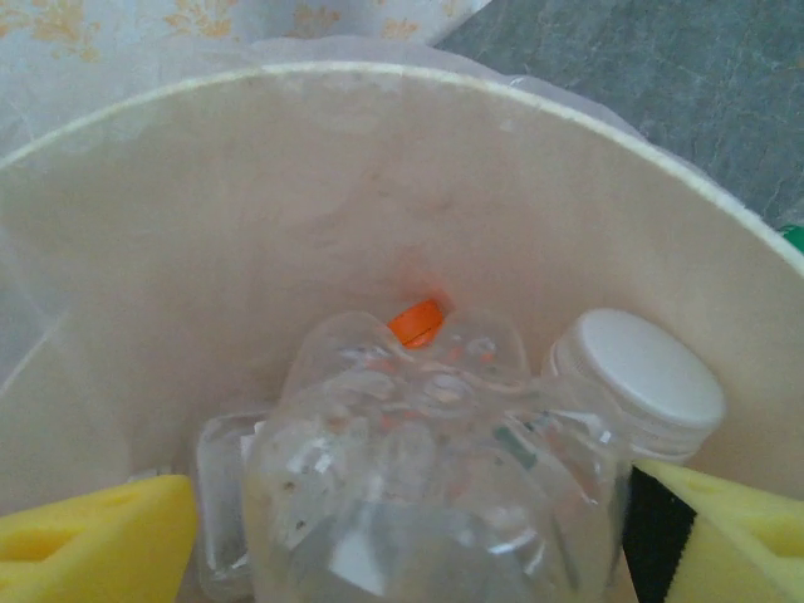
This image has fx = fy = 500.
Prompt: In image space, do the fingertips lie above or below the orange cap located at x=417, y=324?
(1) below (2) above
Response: (1) below

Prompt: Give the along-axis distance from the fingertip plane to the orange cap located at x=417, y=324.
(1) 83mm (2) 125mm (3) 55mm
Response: (2) 125mm

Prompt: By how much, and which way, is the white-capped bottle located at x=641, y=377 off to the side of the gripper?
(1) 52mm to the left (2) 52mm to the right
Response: (2) 52mm to the right

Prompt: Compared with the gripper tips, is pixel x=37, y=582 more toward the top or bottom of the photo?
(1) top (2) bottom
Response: (2) bottom

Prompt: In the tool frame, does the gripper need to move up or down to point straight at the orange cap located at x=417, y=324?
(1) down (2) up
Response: (1) down

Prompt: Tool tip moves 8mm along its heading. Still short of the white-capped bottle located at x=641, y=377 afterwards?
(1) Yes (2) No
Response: (1) Yes

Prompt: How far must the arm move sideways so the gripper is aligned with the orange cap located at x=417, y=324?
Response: 7mm to the right

